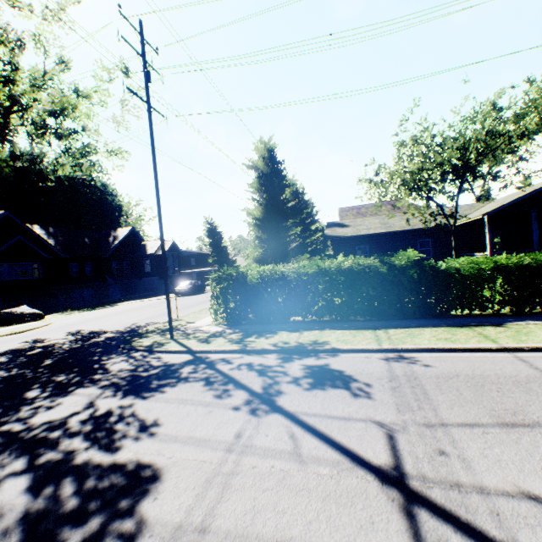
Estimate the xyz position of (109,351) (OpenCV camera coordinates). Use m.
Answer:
(-5.74, 2.85, 9.64)

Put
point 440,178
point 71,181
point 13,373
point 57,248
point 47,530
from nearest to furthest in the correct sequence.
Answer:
point 47,530 < point 13,373 < point 440,178 < point 57,248 < point 71,181

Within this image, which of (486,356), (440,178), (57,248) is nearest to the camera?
(486,356)

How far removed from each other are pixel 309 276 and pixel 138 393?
7104mm

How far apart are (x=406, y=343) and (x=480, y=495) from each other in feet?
15.8

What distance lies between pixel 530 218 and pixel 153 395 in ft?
92.0

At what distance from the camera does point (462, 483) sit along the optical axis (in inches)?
114

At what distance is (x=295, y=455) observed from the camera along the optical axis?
3543 millimetres

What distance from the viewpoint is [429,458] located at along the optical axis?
3.28m

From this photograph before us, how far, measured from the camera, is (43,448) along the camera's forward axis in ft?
13.8

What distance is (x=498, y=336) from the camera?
7129 mm

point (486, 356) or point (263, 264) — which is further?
point (263, 264)

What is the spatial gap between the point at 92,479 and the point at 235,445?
5.95 ft

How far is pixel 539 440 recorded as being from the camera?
3406mm

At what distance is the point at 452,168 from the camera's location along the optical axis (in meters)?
12.4

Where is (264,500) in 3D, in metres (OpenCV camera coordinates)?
(-0.07, 2.45, 2.89)

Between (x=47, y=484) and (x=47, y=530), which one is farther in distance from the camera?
(x=47, y=484)

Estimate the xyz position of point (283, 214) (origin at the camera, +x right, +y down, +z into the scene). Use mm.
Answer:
(797, -3653, 17578)

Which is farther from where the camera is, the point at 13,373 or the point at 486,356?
the point at 13,373

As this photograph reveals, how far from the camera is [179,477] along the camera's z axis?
11.0 ft

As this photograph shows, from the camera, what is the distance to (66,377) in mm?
7324

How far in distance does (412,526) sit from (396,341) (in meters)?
5.47

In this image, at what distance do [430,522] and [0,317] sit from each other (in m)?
27.2
